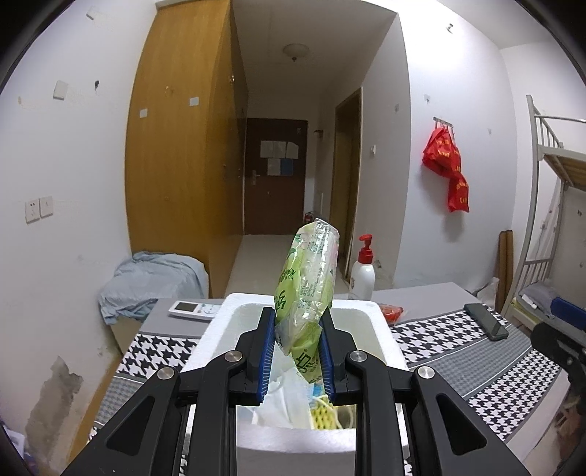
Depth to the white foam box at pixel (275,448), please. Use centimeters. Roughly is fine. 9cm
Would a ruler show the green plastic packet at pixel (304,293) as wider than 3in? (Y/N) N
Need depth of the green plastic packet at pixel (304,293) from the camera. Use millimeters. 112mm
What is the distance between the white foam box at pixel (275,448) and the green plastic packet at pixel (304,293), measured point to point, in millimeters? 92mm
